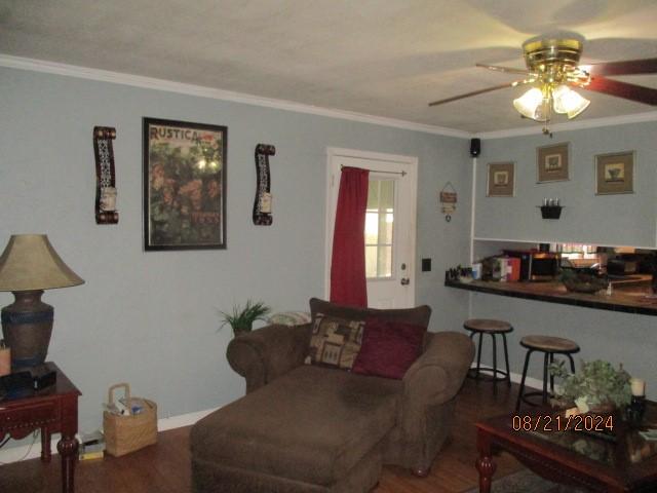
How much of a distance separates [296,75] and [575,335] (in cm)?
319

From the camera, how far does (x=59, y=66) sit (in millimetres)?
3092

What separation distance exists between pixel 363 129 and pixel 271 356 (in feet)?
7.20

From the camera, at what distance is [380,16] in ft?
7.50

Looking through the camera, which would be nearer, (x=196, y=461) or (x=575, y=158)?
(x=196, y=461)

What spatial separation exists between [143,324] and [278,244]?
1.15 m

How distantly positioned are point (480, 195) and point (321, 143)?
6.36ft

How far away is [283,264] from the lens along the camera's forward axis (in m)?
4.11

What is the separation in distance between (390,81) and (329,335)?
1.67m

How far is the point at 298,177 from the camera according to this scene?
414cm

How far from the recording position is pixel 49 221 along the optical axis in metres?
3.14

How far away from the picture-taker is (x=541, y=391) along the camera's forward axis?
4410mm

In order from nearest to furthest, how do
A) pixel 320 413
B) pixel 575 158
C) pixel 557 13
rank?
1. pixel 557 13
2. pixel 320 413
3. pixel 575 158

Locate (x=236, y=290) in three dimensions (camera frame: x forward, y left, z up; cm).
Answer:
(387, 67, -32)

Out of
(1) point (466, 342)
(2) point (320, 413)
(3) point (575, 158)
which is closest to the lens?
(2) point (320, 413)

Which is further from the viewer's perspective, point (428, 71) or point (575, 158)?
point (575, 158)

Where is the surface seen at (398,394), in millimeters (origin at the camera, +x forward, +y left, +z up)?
(2990, -398, -839)

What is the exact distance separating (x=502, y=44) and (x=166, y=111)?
83.9 inches

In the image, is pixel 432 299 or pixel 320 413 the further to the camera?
pixel 432 299

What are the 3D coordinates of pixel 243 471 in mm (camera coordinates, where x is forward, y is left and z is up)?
(2389, 383, -1018)

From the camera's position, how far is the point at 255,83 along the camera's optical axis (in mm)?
3471

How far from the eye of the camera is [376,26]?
7.86ft

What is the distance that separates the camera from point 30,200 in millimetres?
3078
